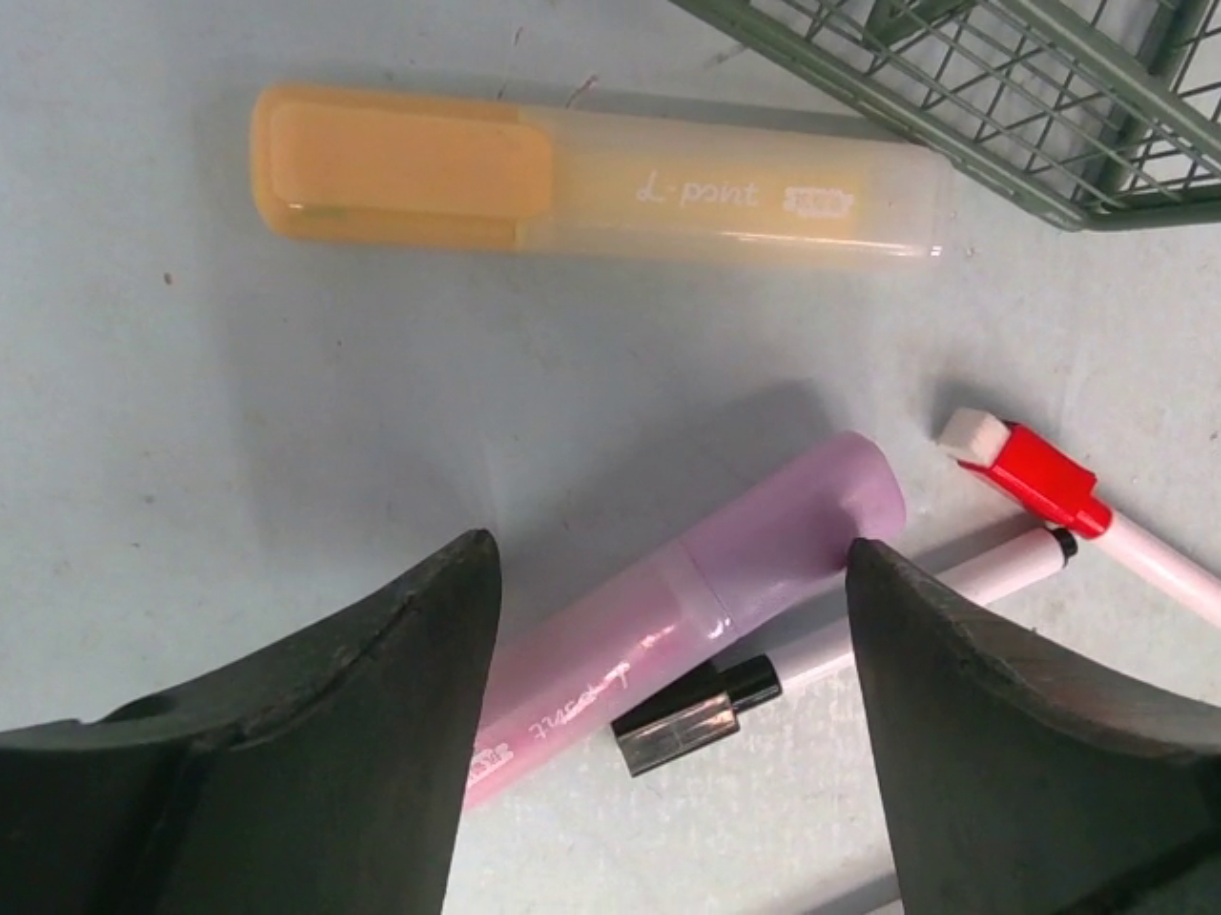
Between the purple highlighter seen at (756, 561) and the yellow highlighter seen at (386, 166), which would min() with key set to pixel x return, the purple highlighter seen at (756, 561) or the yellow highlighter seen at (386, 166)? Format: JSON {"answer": "the yellow highlighter"}
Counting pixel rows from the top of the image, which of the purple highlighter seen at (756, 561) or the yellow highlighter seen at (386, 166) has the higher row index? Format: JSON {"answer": "the purple highlighter"}
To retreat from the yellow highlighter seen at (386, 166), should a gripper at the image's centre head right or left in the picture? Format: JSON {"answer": "right"}
